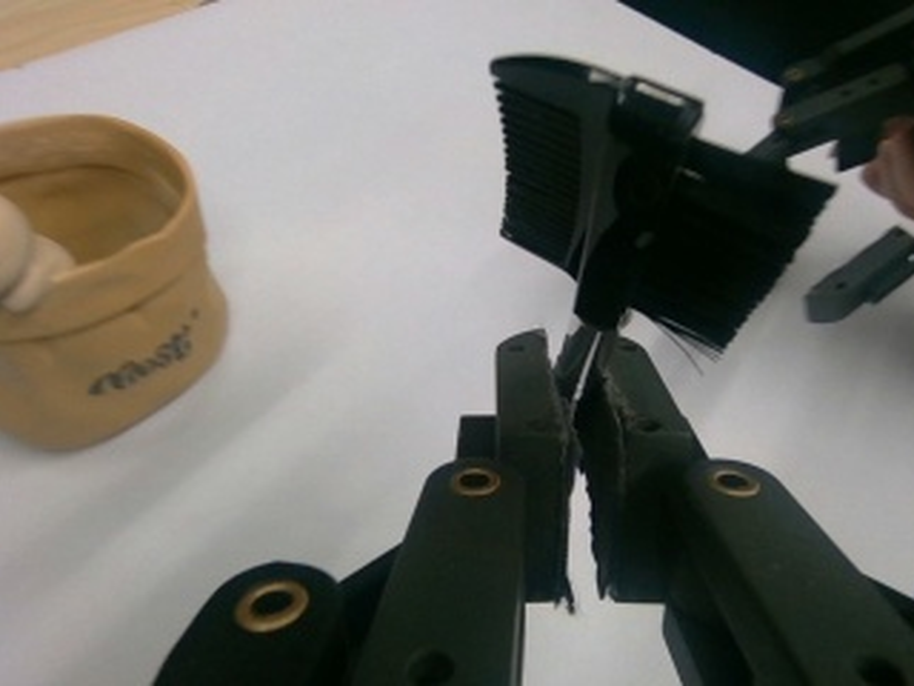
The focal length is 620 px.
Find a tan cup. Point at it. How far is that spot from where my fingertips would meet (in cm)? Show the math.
Where the fingertips would meet: at (564, 384), depth ≈ 11.4 cm
Tan cup: at (78, 287), depth ≈ 16.2 cm
Ahead = object depth - fingertip depth = 16.2 - 11.4 = 4.8 cm
Right of the fingertips ≈ -12.4 cm
Down from the fingertips ≈ -2.2 cm
Straight-line distance = √(ahead² + right² + down²) = √(4.8² + (-12.4)² + (-2.2)²) = 13.5 cm
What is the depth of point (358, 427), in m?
0.241
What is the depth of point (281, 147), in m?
0.321
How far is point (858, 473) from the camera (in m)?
0.287
